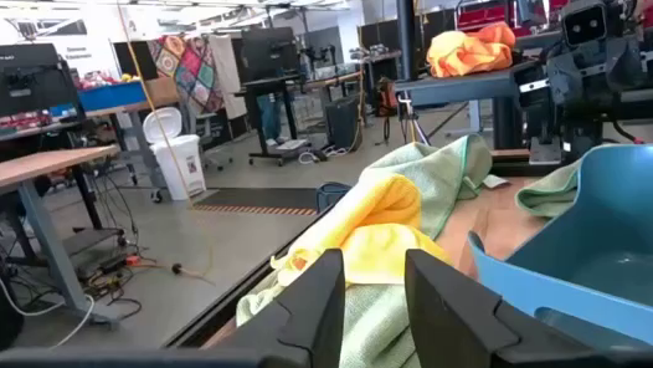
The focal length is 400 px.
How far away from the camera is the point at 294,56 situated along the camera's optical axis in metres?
5.02

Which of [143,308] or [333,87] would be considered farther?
[333,87]

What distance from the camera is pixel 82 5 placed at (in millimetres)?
5264

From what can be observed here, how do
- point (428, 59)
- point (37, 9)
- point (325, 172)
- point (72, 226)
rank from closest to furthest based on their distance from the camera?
point (428, 59) < point (72, 226) < point (325, 172) < point (37, 9)

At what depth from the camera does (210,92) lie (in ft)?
18.72

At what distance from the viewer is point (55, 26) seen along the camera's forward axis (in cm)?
527.5

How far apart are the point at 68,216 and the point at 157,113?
1268mm

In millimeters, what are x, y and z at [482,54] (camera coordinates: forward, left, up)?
(1060, -413, 343)

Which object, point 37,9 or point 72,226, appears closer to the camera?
point 72,226

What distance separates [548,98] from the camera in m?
0.53

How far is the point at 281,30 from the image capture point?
485.9 centimetres

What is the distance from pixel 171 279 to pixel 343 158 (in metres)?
2.56

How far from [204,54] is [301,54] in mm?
1421

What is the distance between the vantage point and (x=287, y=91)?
16.735ft

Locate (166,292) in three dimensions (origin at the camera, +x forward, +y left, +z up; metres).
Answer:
(2.446, 0.968, -0.661)

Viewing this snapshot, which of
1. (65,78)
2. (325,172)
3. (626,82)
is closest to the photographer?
(626,82)

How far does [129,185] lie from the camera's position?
5040mm

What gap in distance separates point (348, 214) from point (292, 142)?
4.97 m

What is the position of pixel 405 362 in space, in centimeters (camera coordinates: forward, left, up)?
(31.1, -6.2, -14.1)

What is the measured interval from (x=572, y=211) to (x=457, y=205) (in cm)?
25.0

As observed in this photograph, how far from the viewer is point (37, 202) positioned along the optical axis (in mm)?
2118

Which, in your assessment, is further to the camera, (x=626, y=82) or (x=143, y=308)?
(x=143, y=308)

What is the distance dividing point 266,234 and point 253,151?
2.72m
